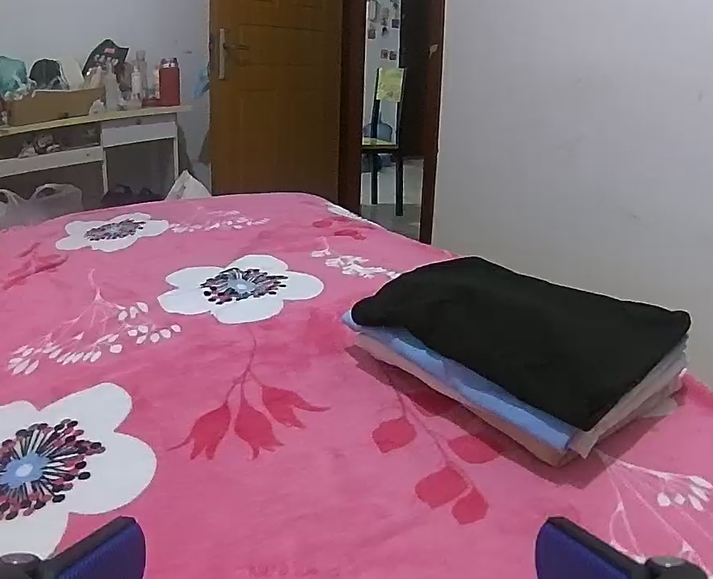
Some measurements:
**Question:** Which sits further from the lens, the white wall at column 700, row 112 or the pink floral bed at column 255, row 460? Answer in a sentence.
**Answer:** Between the pink floral bed at column 255, row 460 and the white wall at column 700, row 112, the object deeper in the scene is the white wall.

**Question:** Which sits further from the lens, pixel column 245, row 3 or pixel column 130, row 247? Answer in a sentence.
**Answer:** Between pixel column 130, row 247 and pixel column 245, row 3, the object deeper in the scene is pixel column 245, row 3.

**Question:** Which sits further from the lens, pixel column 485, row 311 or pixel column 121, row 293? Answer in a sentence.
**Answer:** Between pixel column 121, row 293 and pixel column 485, row 311, the object deeper in the scene is pixel column 121, row 293.

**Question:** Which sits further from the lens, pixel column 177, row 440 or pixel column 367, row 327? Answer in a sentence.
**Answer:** Between pixel column 367, row 327 and pixel column 177, row 440, the object deeper in the scene is pixel column 367, row 327.

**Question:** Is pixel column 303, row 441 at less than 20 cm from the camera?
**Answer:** No.

